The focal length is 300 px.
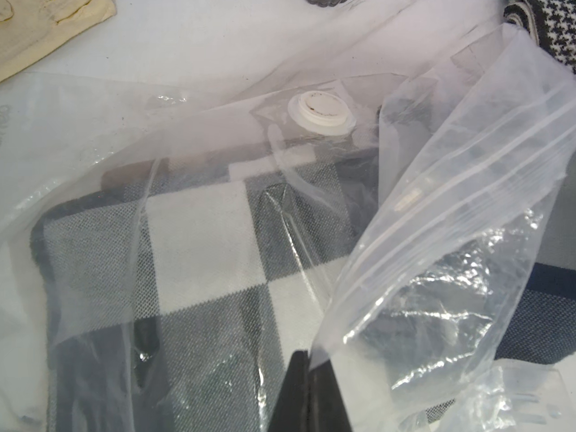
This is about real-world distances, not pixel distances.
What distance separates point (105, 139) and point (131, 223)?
17.6 cm

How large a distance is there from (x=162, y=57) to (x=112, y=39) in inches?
2.62

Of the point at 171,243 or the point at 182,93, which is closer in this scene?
the point at 171,243

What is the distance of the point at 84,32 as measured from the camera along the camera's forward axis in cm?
38.8

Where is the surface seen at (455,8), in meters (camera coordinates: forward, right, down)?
(0.442, 0.269, -0.312)

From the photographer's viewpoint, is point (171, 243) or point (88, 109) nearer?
point (171, 243)

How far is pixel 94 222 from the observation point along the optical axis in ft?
0.766

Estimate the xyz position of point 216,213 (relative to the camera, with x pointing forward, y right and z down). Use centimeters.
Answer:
(23.8, -5.4, -0.3)

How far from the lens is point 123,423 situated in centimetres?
21.6

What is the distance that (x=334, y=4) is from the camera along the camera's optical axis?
0.413 metres

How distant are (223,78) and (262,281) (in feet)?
0.876

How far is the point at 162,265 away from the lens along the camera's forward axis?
22.8cm

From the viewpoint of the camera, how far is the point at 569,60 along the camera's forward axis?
39.3cm

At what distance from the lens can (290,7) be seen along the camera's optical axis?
1.370ft

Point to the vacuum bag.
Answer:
(448, 234)

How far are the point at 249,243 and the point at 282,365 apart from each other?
0.085m

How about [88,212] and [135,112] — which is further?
[135,112]

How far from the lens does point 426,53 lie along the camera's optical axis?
415 mm
